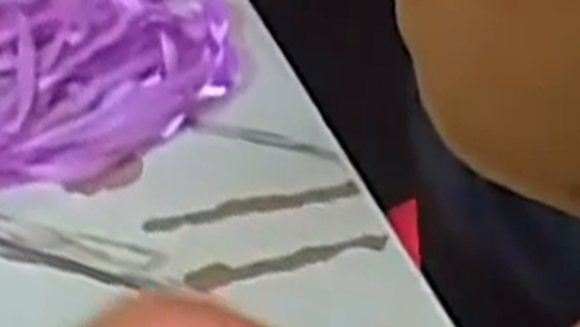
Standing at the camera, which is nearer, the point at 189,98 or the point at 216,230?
the point at 216,230

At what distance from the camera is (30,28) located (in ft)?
2.378

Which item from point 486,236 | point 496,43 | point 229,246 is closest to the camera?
point 496,43

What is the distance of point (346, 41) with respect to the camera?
1232 mm

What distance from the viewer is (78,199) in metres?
0.606

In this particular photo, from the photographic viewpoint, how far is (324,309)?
1.787 feet

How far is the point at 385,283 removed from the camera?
1.788 feet

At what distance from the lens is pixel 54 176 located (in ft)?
2.052

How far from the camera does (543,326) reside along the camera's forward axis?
0.639 m

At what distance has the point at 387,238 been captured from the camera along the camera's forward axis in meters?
0.566

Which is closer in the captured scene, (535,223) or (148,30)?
(535,223)

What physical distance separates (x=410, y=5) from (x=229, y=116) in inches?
5.57

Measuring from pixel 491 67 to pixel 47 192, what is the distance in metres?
0.227

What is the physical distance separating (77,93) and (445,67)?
240 mm

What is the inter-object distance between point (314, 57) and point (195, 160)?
0.647 metres

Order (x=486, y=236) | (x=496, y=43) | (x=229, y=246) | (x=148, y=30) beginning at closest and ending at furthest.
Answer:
(x=496, y=43)
(x=229, y=246)
(x=486, y=236)
(x=148, y=30)

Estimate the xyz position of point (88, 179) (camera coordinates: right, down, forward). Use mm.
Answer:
(-99, 8, 621)

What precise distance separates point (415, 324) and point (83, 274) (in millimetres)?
146

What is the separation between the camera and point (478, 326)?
0.689 metres

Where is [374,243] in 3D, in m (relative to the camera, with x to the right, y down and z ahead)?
(0.038, 0.035, 0.565)

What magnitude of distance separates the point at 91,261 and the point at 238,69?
181 millimetres

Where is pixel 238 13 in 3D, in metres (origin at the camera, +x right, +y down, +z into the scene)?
(-0.032, -0.093, 0.785)
